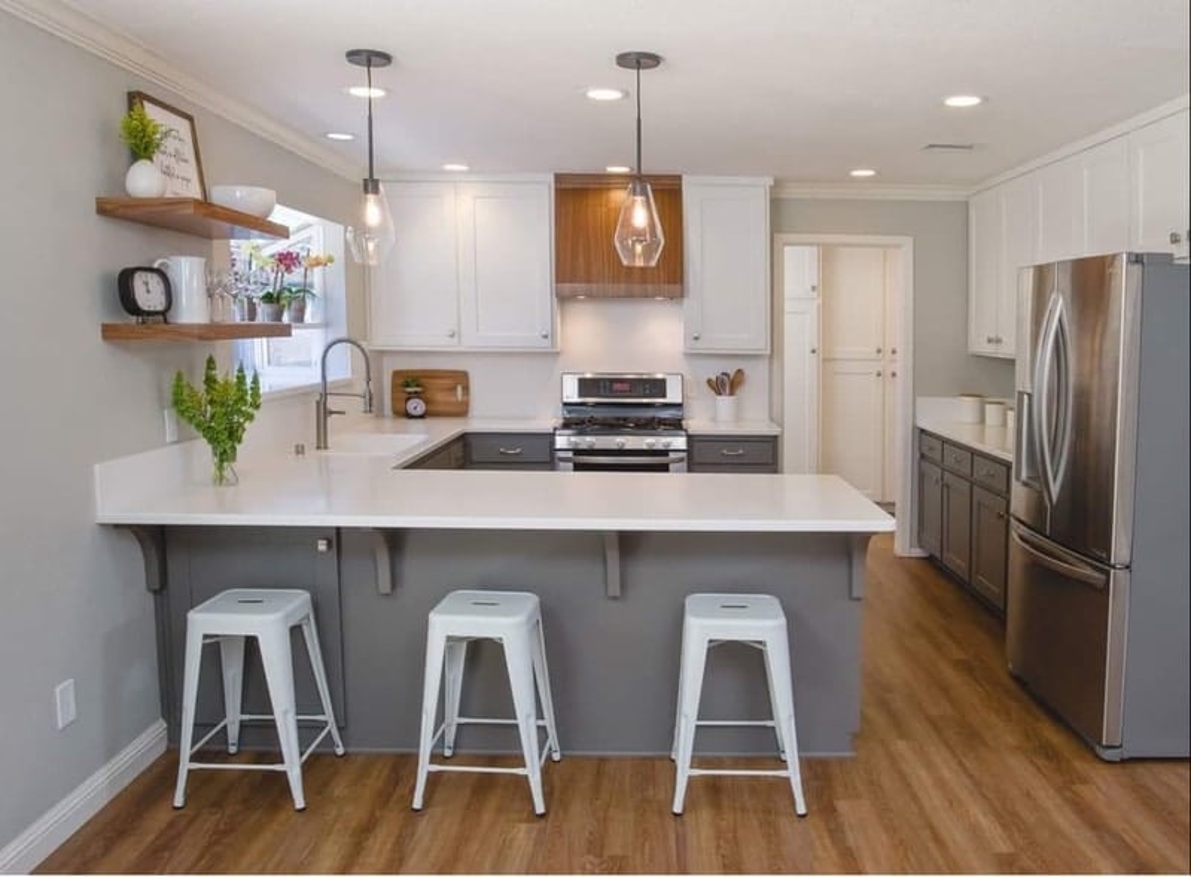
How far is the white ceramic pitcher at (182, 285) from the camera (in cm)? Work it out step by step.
Opposite edges: (181, 255), (181, 323)
Physical size: about 19.7 cm
Apparent size = 323 - 255 = 68 px
Focal length: about 960 px
Depth = focal length * physical size / apparent size = 960 * 19.7 / 68 = 278.1 cm
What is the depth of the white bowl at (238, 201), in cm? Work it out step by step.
Opposite edges: (210, 188), (276, 207)
Physical size: about 21.0 cm
Apparent size = sqrt((276 - 210)^2 + (207 - 188)^2) = 69 px
Depth = focal length * physical size / apparent size = 960 * 21.0 / 69 = 292.2 cm
